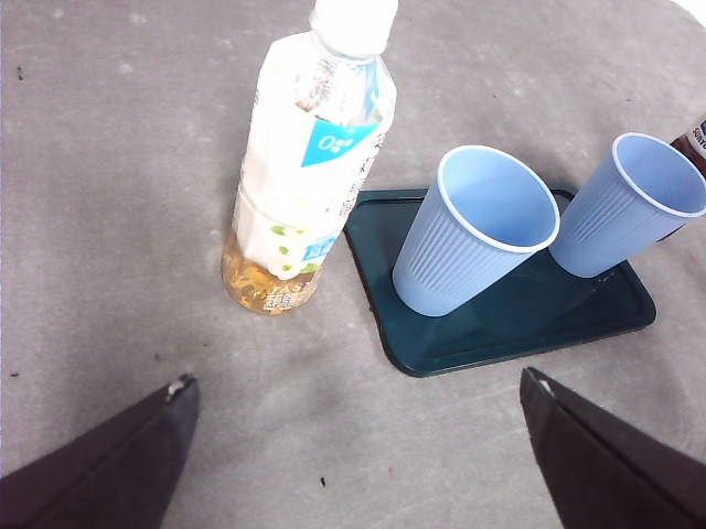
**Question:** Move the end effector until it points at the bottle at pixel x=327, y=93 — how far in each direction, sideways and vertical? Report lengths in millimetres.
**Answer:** left: 15, up: 65

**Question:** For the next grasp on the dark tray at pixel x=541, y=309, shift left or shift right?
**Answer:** right

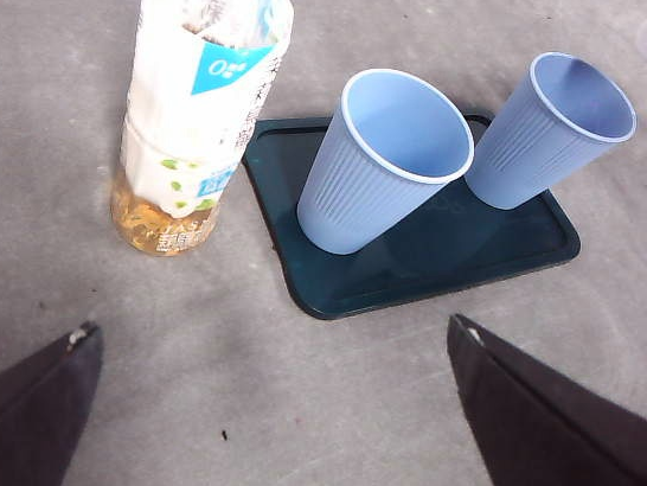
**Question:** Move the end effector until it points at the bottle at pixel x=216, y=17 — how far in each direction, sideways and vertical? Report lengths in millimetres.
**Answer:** left: 23, up: 66

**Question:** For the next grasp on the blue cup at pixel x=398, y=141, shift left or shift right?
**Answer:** right

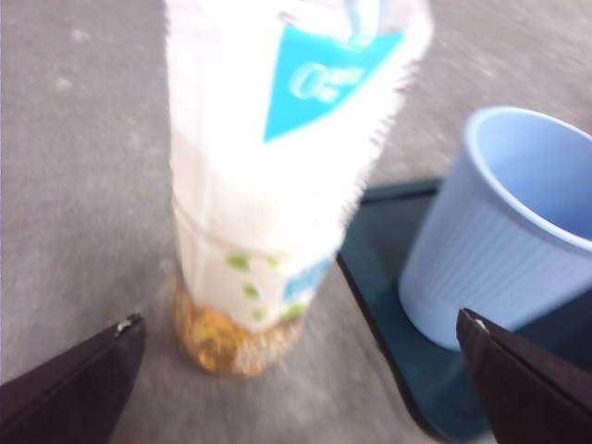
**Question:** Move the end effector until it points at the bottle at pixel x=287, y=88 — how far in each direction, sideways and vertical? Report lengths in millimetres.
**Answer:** left: 4, up: 66

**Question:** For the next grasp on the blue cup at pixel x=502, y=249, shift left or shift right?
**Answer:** right

